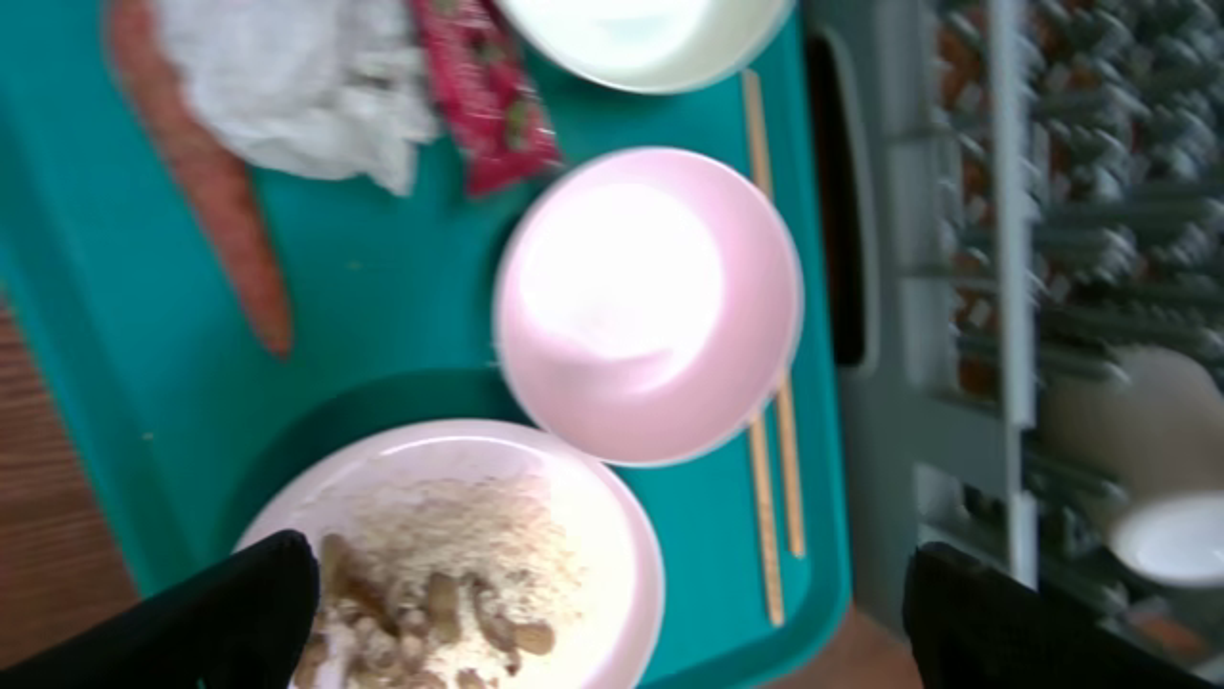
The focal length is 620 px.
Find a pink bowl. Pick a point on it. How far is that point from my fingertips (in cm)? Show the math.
Where the fingertips would meet: pixel (607, 566), depth ≈ 9.5 cm
Pink bowl: pixel (647, 299), depth ≈ 27.3 cm
Ahead = object depth - fingertip depth = 27.3 - 9.5 = 17.8 cm
Right of the fingertips ≈ 1.6 cm
Down from the fingertips ≈ -5.4 cm
Total distance = sqrt(ahead^2 + right^2 + down^2) = sqrt(17.8^2 + 1.6^2 + (-5.4)^2) = 18.7 cm
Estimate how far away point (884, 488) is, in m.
0.30
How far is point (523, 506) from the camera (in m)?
0.28
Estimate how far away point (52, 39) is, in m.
0.20
